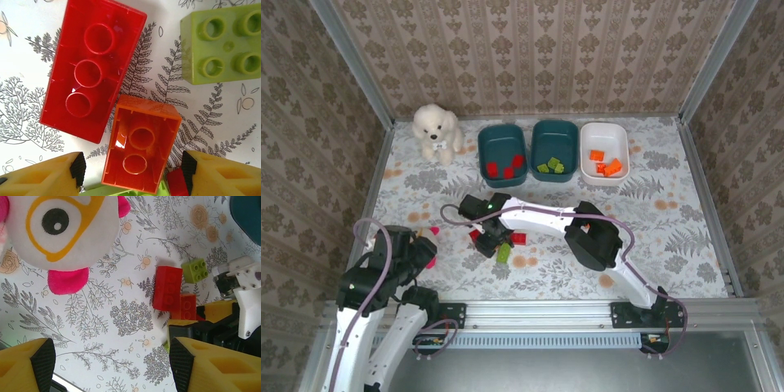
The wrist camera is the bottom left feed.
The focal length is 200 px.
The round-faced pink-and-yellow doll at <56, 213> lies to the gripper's left.
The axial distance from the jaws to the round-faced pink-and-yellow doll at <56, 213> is 3.7 inches.
